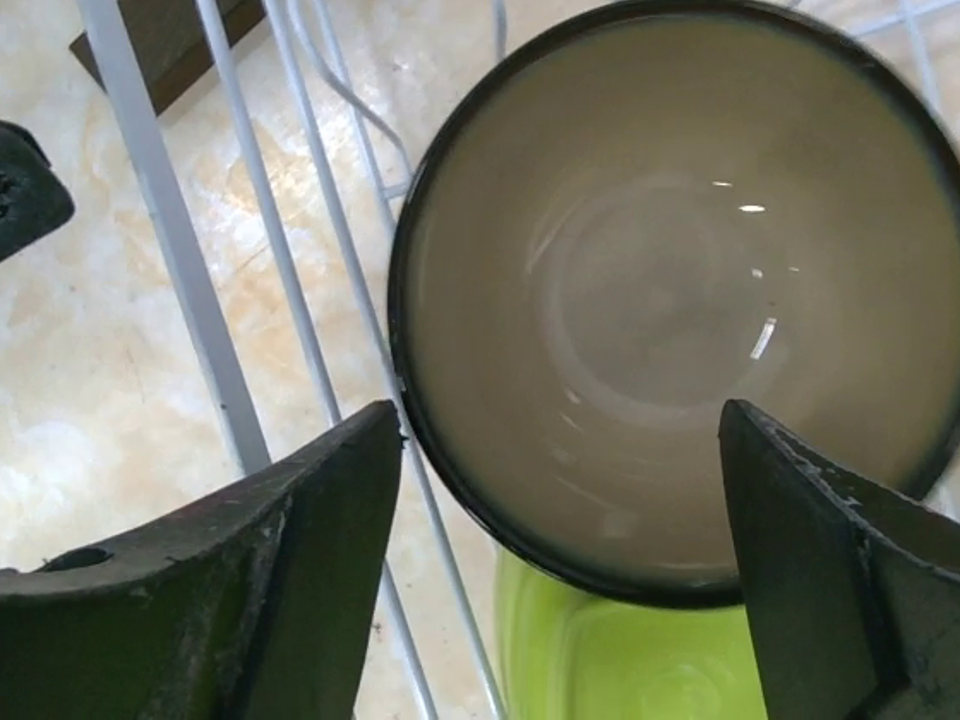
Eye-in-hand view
- Which side, right or left, should the arm veer to deliberately nudge the wood block at 158,0?
- left
- Which side of centre would the wood block at 158,0 appear on in a copy of this photo wrongly mirrored left-to-right twice, left or right?
- left
